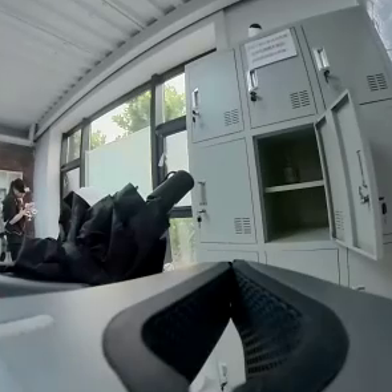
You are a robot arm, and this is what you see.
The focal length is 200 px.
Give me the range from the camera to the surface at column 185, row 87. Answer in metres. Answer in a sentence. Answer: In this image, the depth of the surface at column 185, row 87 is roughly 0.907 metres.
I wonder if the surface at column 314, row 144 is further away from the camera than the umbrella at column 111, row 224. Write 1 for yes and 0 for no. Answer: 1
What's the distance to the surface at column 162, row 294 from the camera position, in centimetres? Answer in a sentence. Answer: Looking through the camera, the surface at column 162, row 294 is about 8.1 centimetres away.
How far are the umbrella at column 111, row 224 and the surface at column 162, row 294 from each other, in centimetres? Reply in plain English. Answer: Straight-line distance, the umbrella at column 111, row 224 to the surface at column 162, row 294: 12.0 centimetres.
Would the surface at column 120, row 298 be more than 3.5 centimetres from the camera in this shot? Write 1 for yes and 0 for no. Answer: 1
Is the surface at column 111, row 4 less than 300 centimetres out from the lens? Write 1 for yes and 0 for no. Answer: 1
